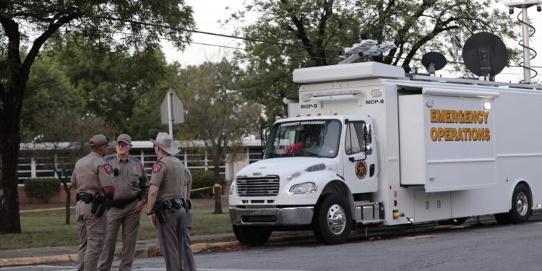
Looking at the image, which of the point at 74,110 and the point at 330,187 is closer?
the point at 330,187

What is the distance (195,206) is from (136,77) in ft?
59.8

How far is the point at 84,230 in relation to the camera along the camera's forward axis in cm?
1084

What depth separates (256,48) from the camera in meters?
25.5

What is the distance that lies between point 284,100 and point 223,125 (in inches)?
587

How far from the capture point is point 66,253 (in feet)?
49.4

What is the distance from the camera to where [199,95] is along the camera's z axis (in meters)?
34.4

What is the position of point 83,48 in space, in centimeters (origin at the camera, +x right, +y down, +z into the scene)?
(-468, -217, 2078)

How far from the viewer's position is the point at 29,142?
3778 cm

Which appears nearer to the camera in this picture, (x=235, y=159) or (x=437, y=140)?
(x=437, y=140)

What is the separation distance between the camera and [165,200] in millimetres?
10234

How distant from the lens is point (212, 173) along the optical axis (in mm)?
44375

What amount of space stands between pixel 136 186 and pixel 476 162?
971cm

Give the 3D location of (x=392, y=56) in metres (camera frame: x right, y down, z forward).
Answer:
(3.68, -2.39, 25.30)

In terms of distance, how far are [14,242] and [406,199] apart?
26.7ft

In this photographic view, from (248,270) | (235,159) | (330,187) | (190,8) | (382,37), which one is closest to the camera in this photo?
(248,270)

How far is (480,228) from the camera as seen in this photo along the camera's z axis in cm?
1939

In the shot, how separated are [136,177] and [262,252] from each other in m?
4.46

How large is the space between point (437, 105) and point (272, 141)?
11.7 feet

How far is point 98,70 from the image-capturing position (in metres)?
71.8

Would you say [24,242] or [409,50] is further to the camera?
[409,50]

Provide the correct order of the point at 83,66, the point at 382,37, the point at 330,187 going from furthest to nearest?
the point at 83,66 > the point at 382,37 > the point at 330,187

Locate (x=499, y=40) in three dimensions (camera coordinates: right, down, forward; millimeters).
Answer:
(6076, -2515, 22109)
